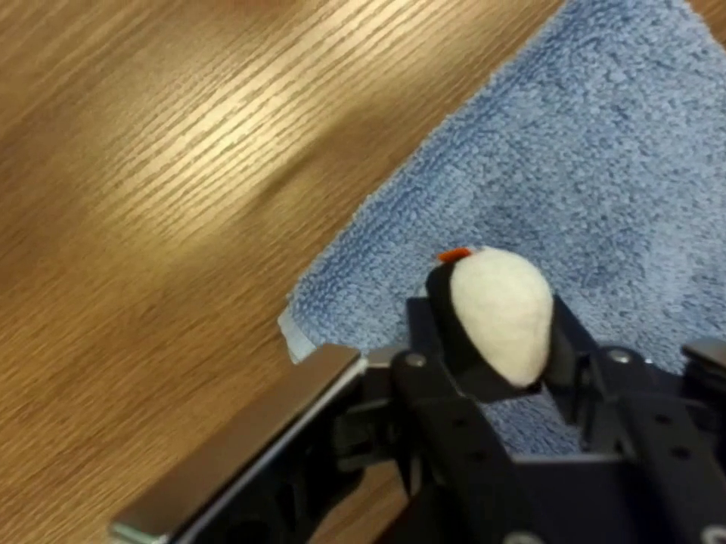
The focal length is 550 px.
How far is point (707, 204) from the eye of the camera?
0.17m

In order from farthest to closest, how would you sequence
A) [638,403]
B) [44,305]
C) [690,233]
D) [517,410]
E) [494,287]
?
[44,305], [517,410], [690,233], [494,287], [638,403]

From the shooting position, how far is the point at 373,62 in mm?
197

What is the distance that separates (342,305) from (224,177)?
6.5cm

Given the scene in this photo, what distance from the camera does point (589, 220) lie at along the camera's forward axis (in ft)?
0.58

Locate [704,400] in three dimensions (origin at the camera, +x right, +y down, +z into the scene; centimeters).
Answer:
(6.9, 2.6, 10.9)

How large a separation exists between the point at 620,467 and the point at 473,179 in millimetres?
110

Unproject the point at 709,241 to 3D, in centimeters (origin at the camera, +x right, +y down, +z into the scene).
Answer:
(11.1, -1.0, 17.1)

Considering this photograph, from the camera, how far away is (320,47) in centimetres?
19.7

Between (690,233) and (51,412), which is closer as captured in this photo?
(690,233)

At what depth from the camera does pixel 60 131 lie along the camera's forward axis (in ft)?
0.69

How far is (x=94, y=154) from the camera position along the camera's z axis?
20.9 cm

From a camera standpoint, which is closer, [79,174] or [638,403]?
[638,403]

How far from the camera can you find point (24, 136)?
0.21 m

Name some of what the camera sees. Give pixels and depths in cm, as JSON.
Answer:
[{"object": "white plush toy", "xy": [505, 313], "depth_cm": 14.8}]

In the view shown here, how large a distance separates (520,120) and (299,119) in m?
0.08

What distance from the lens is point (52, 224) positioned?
0.701ft

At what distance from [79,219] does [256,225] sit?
0.216 ft
